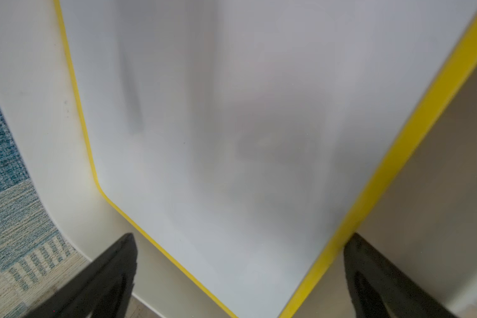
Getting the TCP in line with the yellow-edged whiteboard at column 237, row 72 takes 0 cm to the left and 7 cm up.
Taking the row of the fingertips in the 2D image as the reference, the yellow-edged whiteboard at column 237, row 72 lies above it.
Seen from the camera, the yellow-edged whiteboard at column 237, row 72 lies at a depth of 9 cm.
